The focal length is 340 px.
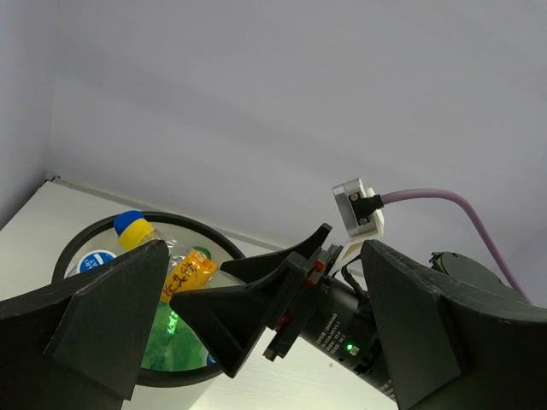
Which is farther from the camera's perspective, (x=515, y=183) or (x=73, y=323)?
(x=515, y=183)

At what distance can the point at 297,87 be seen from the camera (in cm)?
63.6

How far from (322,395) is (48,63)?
730 millimetres

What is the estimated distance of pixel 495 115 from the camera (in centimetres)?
69.6

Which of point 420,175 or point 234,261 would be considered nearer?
point 234,261

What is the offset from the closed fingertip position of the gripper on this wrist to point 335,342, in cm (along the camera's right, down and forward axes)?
(4.9, 8.0, 9.4)

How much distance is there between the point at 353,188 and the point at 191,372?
0.673ft

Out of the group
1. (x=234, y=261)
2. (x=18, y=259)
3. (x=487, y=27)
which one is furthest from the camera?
(x=487, y=27)

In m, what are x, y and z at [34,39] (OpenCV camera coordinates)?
(-0.358, -0.252, 0.491)

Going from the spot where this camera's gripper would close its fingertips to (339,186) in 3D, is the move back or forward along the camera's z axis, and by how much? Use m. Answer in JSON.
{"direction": "forward", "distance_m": 0.096}

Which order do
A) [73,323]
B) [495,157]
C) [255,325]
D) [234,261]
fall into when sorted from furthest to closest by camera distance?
[495,157] > [234,261] > [255,325] > [73,323]

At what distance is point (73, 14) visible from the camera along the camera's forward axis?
53.8 cm

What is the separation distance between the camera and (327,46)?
23.47 inches

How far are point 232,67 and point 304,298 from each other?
1.646 feet

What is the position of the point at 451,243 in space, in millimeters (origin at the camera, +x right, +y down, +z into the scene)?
(480, 91, 907)

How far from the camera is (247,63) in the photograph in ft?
1.985

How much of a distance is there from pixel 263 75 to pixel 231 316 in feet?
1.648

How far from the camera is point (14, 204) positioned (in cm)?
60.4

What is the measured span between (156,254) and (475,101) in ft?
2.446

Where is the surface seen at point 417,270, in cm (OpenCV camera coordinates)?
(4.4, 1.9, 10.3)

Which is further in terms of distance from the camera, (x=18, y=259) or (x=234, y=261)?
(x=18, y=259)

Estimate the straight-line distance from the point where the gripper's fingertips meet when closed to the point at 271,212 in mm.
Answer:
657

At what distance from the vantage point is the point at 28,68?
0.499 m

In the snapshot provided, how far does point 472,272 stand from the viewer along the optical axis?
21.9 cm

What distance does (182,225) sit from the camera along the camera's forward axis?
0.390 m

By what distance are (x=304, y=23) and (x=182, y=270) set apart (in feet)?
1.594

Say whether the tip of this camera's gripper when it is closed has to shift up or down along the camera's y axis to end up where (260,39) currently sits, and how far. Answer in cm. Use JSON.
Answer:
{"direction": "up", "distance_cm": 31.4}
